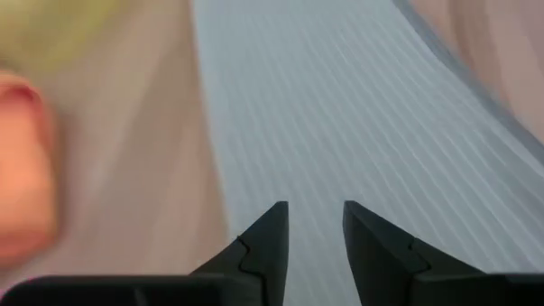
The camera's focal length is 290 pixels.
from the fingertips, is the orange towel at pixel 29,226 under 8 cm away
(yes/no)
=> no
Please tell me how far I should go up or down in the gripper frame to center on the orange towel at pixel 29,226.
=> 3.4 cm down
